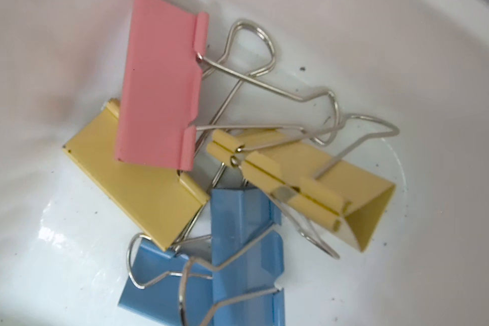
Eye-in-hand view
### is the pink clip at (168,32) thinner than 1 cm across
No.

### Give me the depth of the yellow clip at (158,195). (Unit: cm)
11.9 cm.

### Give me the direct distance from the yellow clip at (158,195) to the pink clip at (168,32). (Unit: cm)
5.1 cm.

